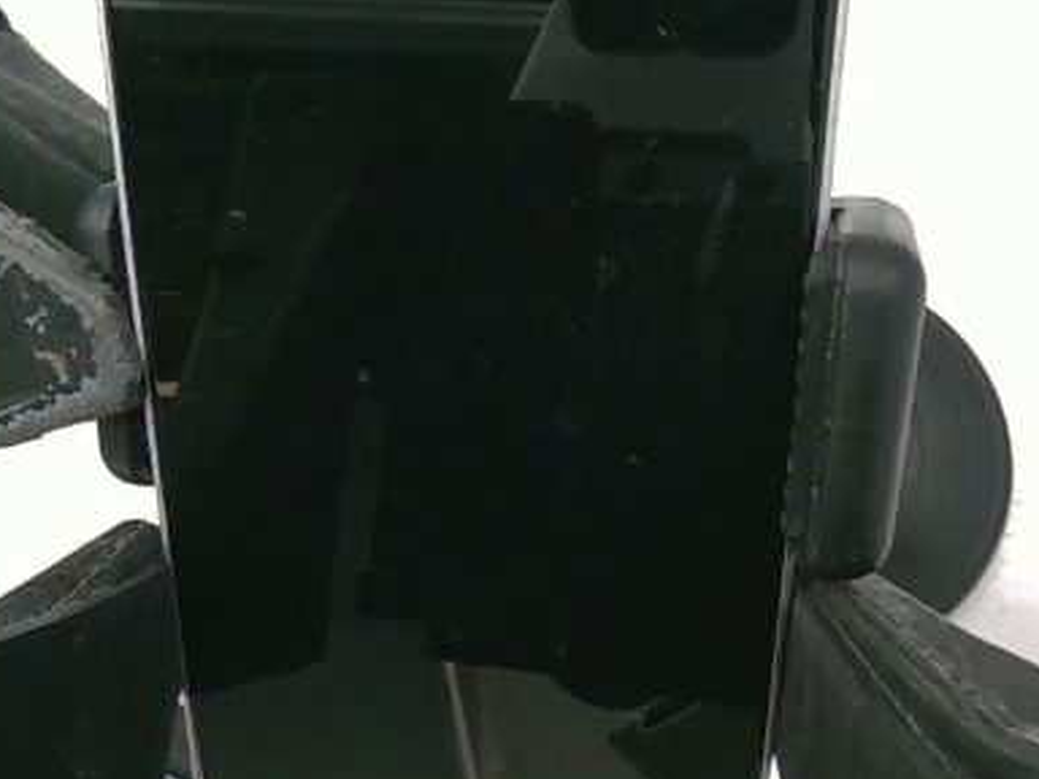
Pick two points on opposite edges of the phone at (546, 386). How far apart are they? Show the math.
Real span ≈ 6.5 cm
Edge pixels: (152, 386), (794, 386)
Span in pixels = 794 - 152 = 642 px
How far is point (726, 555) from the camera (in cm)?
12.3
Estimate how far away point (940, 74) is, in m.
0.344
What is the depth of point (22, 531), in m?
0.446
